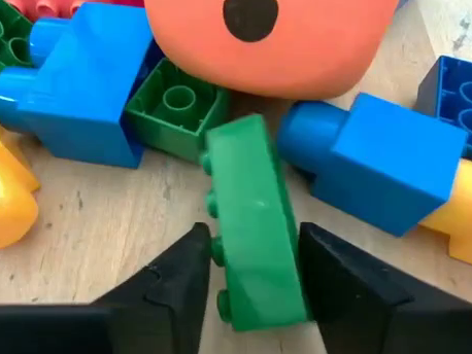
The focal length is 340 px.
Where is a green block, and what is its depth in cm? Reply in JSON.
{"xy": [262, 304], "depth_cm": 8.8}
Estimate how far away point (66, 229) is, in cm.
12.9
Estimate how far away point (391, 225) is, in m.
0.123
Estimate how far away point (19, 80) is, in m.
0.129
